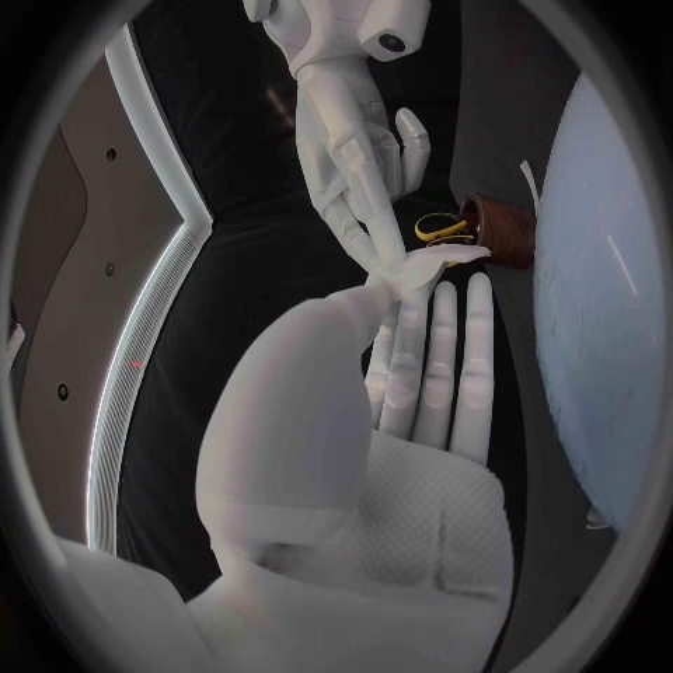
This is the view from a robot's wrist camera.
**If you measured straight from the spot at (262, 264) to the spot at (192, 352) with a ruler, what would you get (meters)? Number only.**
0.529

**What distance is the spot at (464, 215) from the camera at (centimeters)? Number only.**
23.9

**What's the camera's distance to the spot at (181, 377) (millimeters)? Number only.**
778

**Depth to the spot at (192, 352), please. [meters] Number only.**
0.818

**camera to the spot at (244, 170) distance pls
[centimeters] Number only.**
96.5

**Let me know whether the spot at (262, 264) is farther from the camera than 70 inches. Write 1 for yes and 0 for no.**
0

